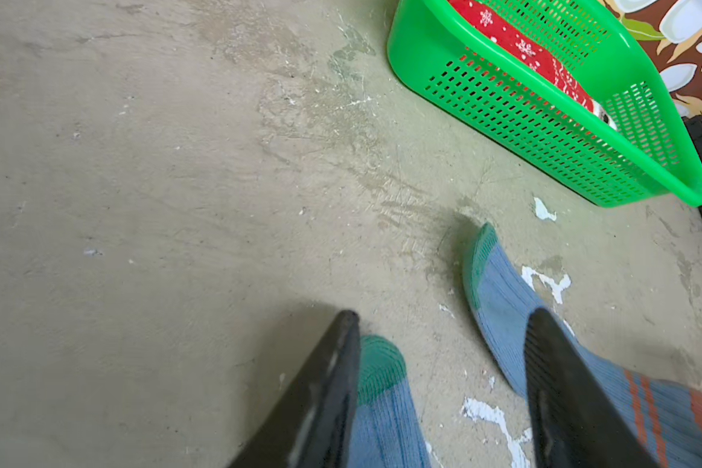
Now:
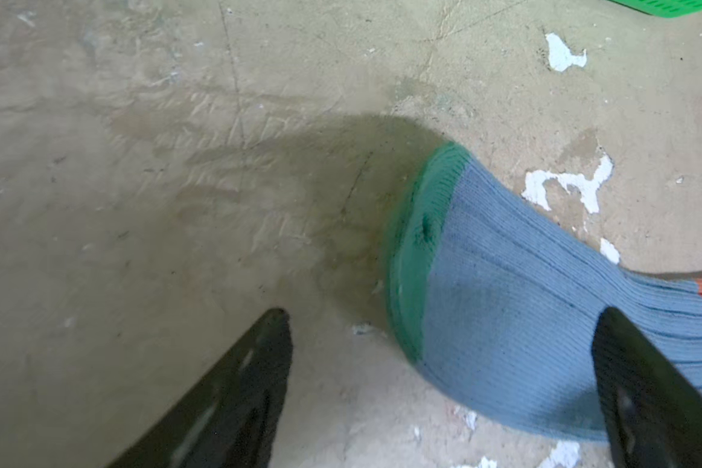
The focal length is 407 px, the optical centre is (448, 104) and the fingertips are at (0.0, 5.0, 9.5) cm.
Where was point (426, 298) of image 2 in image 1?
[478, 303]
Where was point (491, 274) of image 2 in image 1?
[505, 305]
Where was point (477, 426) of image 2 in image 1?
[494, 386]
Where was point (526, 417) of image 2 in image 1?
[521, 388]
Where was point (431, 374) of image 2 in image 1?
[481, 342]
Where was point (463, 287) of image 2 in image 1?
[492, 305]
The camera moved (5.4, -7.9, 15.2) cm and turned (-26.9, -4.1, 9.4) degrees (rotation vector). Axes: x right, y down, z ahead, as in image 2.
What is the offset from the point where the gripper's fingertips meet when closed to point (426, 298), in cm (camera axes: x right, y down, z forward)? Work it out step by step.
In image 1: (478, 303)
Lens distortion: small
With the camera's turn undone = (478, 303) rotated by (26.9, 4.1, -9.4) degrees = (518, 91)
Shift in y = 91 - 298 = -207 px
Pixels from centre = 91 - 104 = -13 px
Depth = (focal length * move down - pixels from centre * move ahead) / shift = (407 * (-7.9) - (-13) * 15.2) / (-207) = (-3215.3 - (-197.6)) / (-207) = -3017.7 / (-207) = 14.6 cm
Right of the camera ~ -0.8 cm
Down from the camera ~ 6.6 cm
From the fingertips = (right, down, depth) - fingertips = (-0.8, 6.6, 14.6) - (0.0, 5.0, 9.5) = (-0.8, 1.6, 5.1) cm
Between the fingers? no
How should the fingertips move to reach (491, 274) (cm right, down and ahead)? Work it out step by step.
In image 1: (505, 305)
Lens distortion: small
With the camera's turn undone = (505, 305) rotated by (26.9, 4.1, -9.4) degrees = (543, 89)
Shift in y = 89 - 274 = -185 px
Pixels from centre = 89 - 104 = -15 px
Depth = (focal length * move down - pixels from centre * move ahead) / shift = (407 * (-7.9) - (-15) * 15.2) / (-185) = (-3215.3 - (-228)) / (-185) = -2987.3 / (-185) = 16.1 cm
Right of the camera ~ 1.7 cm
Down from the camera ~ 6.4 cm
From the fingertips = (right, down, depth) - fingertips = (1.7, 6.4, 16.1) - (0.0, 5.0, 9.5) = (1.7, 1.4, 6.6) cm
Between the fingers? no
